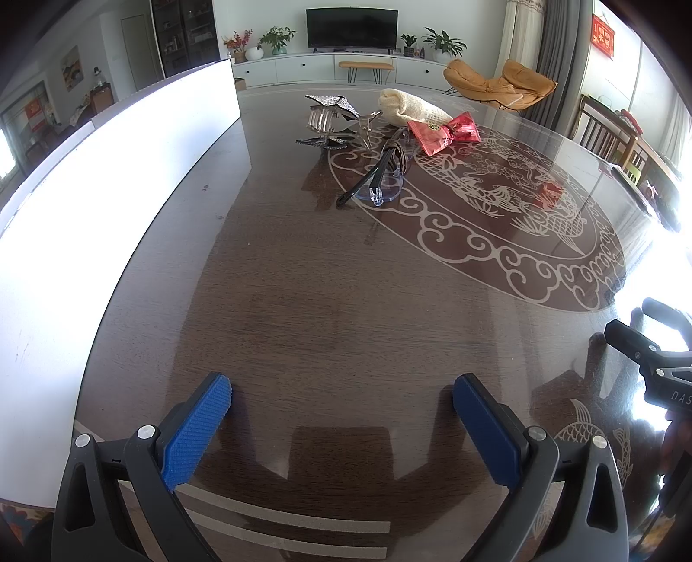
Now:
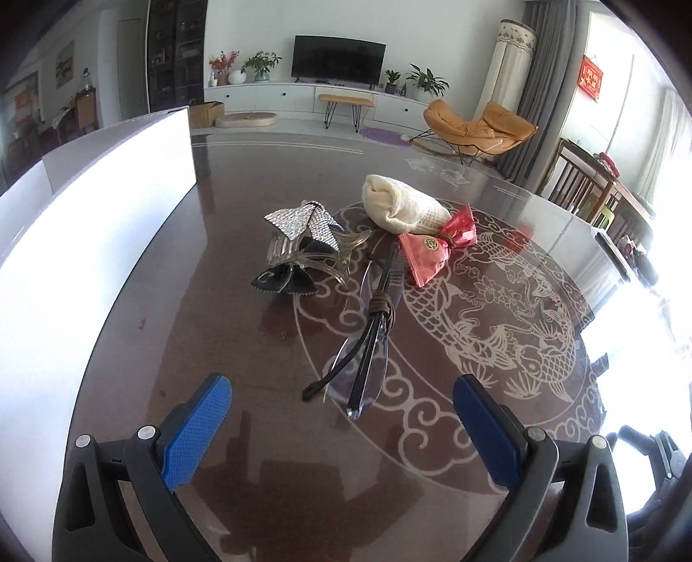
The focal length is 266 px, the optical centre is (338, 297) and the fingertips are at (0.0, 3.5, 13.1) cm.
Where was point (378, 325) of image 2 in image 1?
[390, 154]
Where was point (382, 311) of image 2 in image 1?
[393, 148]
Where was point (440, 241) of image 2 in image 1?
[442, 126]
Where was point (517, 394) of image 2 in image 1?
[523, 229]
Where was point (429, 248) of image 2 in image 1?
[432, 129]
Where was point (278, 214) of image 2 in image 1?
[311, 98]
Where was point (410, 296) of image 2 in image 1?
[421, 161]
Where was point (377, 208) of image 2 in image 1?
[389, 108]
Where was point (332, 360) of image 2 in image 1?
[358, 181]
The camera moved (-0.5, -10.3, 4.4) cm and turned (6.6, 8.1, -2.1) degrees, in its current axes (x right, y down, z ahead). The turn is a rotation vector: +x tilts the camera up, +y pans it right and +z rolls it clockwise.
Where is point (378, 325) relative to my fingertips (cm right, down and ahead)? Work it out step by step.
Same point in image 1: (390, 154)
Lens distortion: too large to triangulate
Depth by eye ≈ 15.2 cm
Right of the camera = (x - centre x) · depth / focal length = (378 - 338) · 15.2 / 266 = 2.3 cm
Down from the camera = (y - centre y) · depth / focal length = (325 - 297) · 15.2 / 266 = 1.6 cm
From the fingertips = (right, down, depth) - fingertips = (2.3, 1.6, 15.2) - (0.0, 3.5, 13.1) = (2.3, -1.9, 2.1) cm
Between the fingers? no
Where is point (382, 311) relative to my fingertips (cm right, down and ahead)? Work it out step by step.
Same point in image 1: (393, 148)
Lens distortion: too large to triangulate
Depth by eye ≈ 15.7 cm
Right of the camera = (x - centre x) · depth / focal length = (382 - 338) · 15.7 / 266 = 2.6 cm
Down from the camera = (y - centre y) · depth / focal length = (311 - 297) · 15.7 / 266 = 0.8 cm
From the fingertips = (right, down, depth) - fingertips = (2.6, 0.8, 15.7) - (0.0, 3.5, 13.1) = (2.6, -2.7, 2.6) cm
Between the fingers? no
